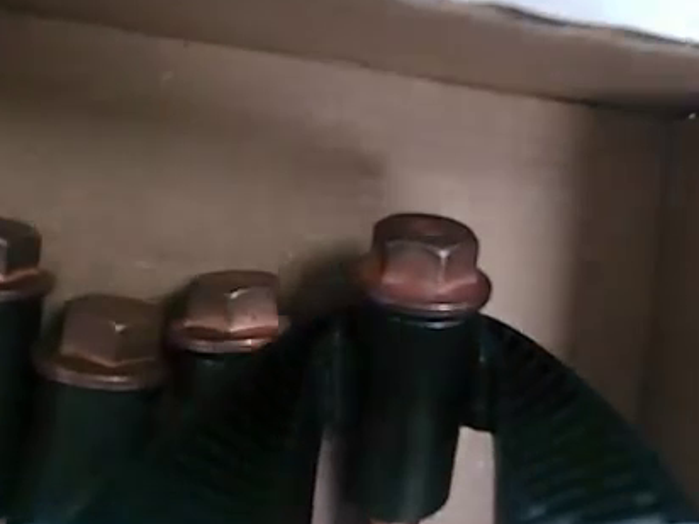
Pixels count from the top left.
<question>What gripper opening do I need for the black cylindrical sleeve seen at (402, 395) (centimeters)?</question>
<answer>Around 1.7 cm.</answer>
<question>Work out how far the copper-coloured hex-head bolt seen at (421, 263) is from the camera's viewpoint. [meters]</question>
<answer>Around 0.109 m.</answer>
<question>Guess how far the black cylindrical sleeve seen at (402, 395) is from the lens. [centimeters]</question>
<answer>Around 11.4 cm.</answer>
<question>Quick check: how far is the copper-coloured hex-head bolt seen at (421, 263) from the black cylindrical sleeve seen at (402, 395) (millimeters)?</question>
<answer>Around 21 mm.</answer>
